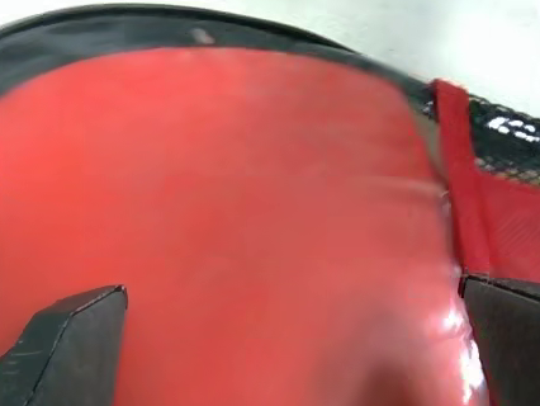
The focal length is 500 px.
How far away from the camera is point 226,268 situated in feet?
0.37

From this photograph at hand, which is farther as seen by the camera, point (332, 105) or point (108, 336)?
point (332, 105)

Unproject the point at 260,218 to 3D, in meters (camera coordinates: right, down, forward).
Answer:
(-0.002, 0.004, 0.125)

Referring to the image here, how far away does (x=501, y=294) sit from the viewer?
90 mm

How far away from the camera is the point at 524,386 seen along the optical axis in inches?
3.20

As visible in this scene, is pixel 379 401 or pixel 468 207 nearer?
pixel 379 401

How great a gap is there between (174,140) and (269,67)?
44 mm

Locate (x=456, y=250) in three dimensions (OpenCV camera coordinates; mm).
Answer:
(50, 13, 135)

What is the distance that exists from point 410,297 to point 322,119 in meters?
0.06

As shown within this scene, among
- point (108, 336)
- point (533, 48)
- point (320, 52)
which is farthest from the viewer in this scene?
point (533, 48)

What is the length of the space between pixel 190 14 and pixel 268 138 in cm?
6.6

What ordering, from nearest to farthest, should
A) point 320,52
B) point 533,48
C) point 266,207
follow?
point 266,207 < point 320,52 < point 533,48

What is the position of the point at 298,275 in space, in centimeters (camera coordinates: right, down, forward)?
(0.7, 1.7, 11.5)

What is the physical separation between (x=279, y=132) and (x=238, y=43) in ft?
0.14

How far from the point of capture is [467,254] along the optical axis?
0.13 metres

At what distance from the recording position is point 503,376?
88 millimetres

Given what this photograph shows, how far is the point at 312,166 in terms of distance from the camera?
0.14m

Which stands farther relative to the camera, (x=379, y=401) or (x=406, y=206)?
(x=406, y=206)

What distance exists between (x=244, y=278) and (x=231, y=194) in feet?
0.09

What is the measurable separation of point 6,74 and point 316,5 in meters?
0.15

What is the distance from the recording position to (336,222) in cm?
12.8

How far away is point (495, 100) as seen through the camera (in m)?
0.22

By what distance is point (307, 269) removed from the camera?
0.12 m
